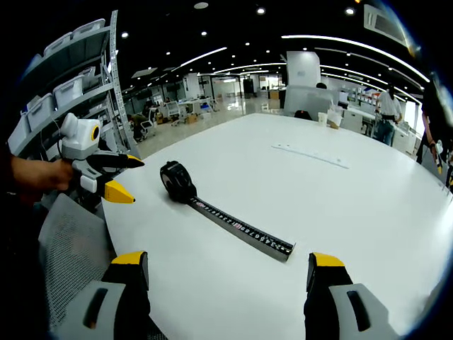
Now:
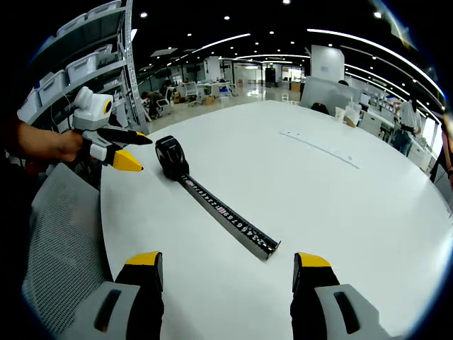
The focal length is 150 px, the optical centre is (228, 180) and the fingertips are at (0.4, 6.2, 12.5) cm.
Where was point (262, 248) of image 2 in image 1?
[281, 251]
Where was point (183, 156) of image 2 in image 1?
[190, 180]
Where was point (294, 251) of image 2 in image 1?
[308, 251]
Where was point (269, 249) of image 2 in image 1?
[287, 252]
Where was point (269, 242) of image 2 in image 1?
[285, 246]
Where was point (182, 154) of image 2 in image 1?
[189, 178]
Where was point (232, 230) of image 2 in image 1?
[252, 242]
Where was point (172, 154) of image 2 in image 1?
[180, 178]
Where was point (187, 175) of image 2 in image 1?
[196, 197]
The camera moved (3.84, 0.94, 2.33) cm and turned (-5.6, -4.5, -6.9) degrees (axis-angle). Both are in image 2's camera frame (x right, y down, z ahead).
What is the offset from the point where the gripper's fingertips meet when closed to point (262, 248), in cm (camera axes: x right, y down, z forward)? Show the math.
In image 1: (281, 251)
Lens distortion: too large to triangulate
Estimated depth ≈ 17.4 cm
Right of the camera ≈ 4.4 cm
Down from the camera ≈ 8.6 cm
From the fingertips = (right, down, depth) - fingertips = (4.4, 8.6, 17.4) - (0.4, 6.2, 12.5) = (4.0, 2.4, 4.9) cm
Between the fingers? no
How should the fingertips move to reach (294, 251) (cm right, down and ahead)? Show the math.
In image 1: (308, 251)
Lens distortion: too large to triangulate
Estimated depth ≈ 17.7 cm
Right of the camera ≈ 9.1 cm
Down from the camera ≈ 9.7 cm
From the fingertips = (right, down, depth) - fingertips = (9.1, 9.7, 17.7) - (0.4, 6.2, 12.5) = (8.7, 3.5, 5.2) cm
Between the fingers? no
